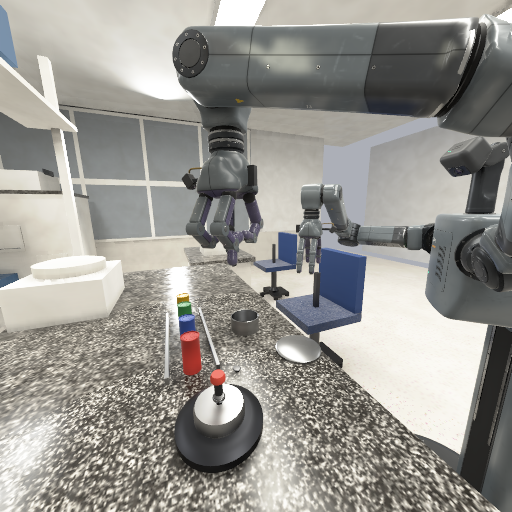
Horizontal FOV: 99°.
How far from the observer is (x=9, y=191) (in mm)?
2876

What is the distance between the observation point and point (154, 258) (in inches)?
188.95

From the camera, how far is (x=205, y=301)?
114.6 cm

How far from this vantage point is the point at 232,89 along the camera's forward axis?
0.261 m

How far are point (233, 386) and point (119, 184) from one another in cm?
495.8

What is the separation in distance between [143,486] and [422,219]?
7.073 m

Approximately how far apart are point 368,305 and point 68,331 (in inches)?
133.06

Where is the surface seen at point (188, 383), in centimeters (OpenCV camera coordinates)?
(-18.5, 34.9, 59.9)

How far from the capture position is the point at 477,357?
206.3 cm

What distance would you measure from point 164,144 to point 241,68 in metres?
5.081

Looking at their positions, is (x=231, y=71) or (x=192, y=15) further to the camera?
(x=192, y=15)

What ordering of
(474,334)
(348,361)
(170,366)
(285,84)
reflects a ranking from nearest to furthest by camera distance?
(285,84) → (170,366) → (348,361) → (474,334)

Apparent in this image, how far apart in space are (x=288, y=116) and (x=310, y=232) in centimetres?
467.1

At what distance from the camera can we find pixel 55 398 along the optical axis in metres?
0.557

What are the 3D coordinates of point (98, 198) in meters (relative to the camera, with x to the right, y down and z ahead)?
(-3.058, -1.117, 4.253)

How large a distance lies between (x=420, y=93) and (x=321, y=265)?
1.978m

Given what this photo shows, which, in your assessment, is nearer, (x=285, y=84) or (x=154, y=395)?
(x=285, y=84)

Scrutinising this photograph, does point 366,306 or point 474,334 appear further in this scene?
point 366,306

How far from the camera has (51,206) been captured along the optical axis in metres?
3.075

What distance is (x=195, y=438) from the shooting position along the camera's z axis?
42.8 centimetres

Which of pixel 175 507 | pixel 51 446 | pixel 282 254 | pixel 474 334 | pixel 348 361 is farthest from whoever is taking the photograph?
pixel 282 254

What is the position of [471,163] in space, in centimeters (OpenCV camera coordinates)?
(57.1, -24.5, 58.1)

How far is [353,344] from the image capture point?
90.14 inches
